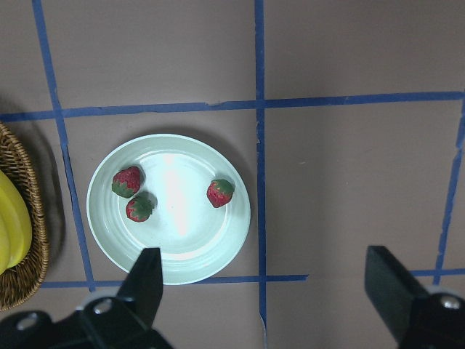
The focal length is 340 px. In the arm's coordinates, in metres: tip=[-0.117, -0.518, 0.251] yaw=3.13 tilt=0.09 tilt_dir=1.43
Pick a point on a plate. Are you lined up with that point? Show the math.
Plate: pixel (199, 238)
Where the gripper would land: (254, 143)
Gap right in the image ≈ -0.073 m
Gap up in the image ≈ -0.122 m
Image right, in the arm's axes = (cos(yaw), sin(yaw)) = (cos(3.13), sin(3.13)) = (-1.000, 0.012)
Image up, in the arm's axes = (-sin(yaw), cos(yaw)) = (-0.012, -1.000)
Move = gap right · image right + gap up · image up = -0.073 · (-1.000, 0.012) + (-0.122) · (-0.012, -1.000) = (0.074, 0.121) m
Target = tip + move = (-0.117, -0.518) + (0.074, 0.121) = (-0.043, -0.397) m
Length of the move = √(0.074² + 0.121²) = 0.142 m
Lined up (within 0.02 m)? 0.142 ≥ 0.02, so no
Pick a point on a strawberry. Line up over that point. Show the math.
Strawberry: pixel (220, 190)
Where the gripper would land: (254, 143)
Gap right in the image ≈ -0.040 m
Gap up in the image ≈ -0.048 m
Image right, in the arm's axes = (cos(yaw), sin(yaw)) = (cos(3.13), sin(3.13)) = (-1.000, 0.012)
Image up, in the arm's axes = (-sin(yaw), cos(yaw)) = (-0.012, -1.000)
Move = gap right · image right + gap up · image up = -0.040 · (-1.000, 0.012) + (-0.048) · (-0.012, -1.000) = (0.041, 0.048) m
Target = tip + move = (-0.117, -0.518) + (0.041, 0.048) = (-0.076, -0.470) m
Length of the move = √(0.041² + 0.048²) = 0.063 m
Already lined up (within 0.02 m)? 0.063 ≥ 0.02, so no
